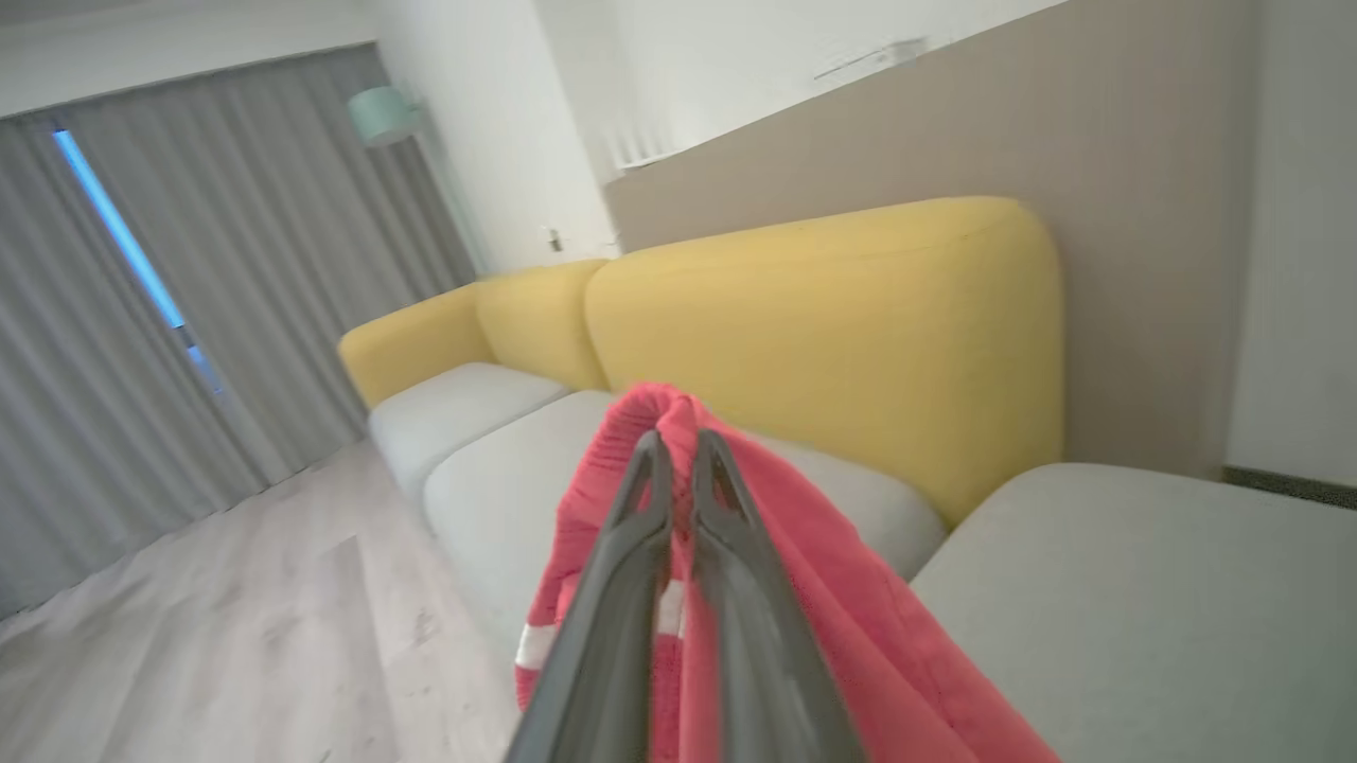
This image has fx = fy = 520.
teleop here, will the teal lampshade fit between the pads at 0.74 meters open?
Yes
What depth would a depth sensor at the camera report for the teal lampshade (meters)? Leave out the unit.
2.5
Taking depth into account, what's the distance between the beige wall panel and the teal lampshade (meters)? Leave out the unit.
2.9
